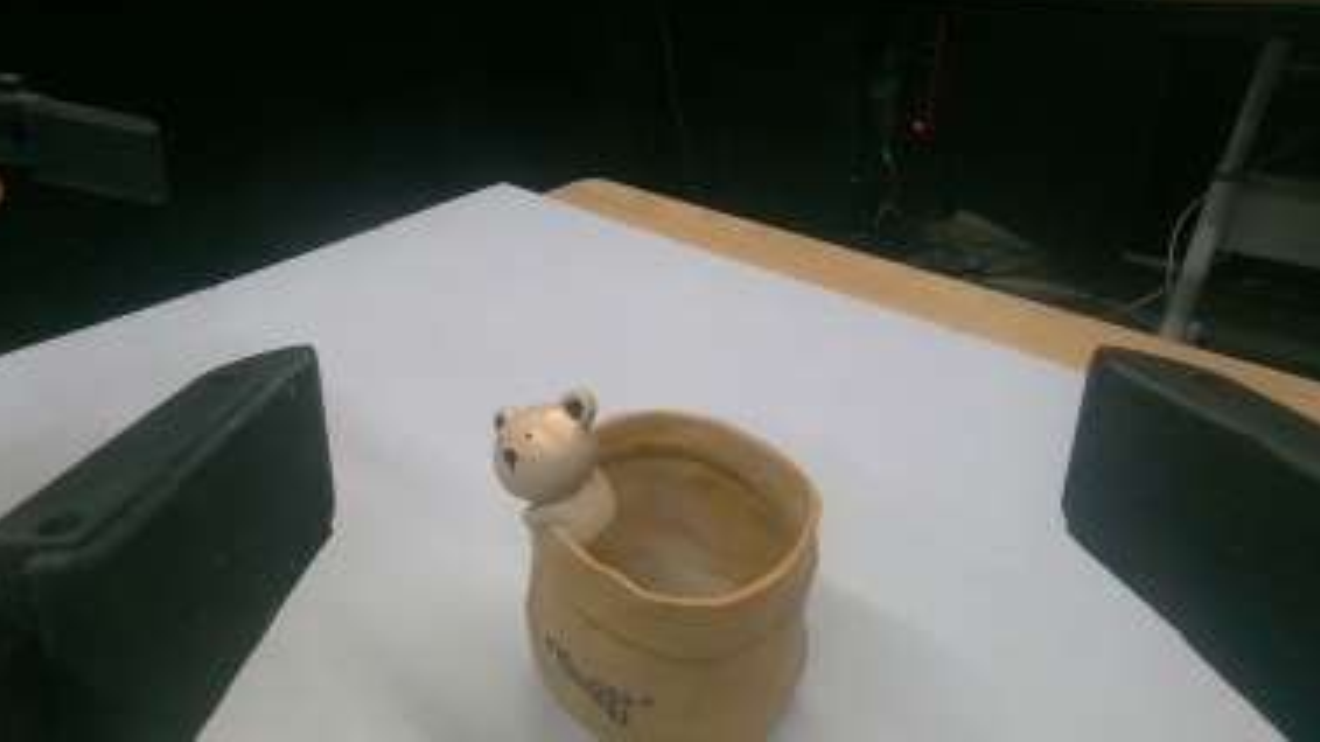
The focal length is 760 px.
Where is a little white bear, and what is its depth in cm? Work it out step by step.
Location: (547, 470)
Endpoints: (539, 407), (565, 531)
Span in the image = √((565 − 539)² + (531 − 407)²) = 127 px
Real span ≈ 3.2 cm
Depth = focal length × real span ÷ span in the image = 760 × 3.2 ÷ 127 = 19.1 cm
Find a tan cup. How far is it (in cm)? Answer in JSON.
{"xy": [660, 607], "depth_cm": 17.5}
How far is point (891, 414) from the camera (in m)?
0.355
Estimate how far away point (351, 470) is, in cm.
33.7
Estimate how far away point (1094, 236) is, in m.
1.635
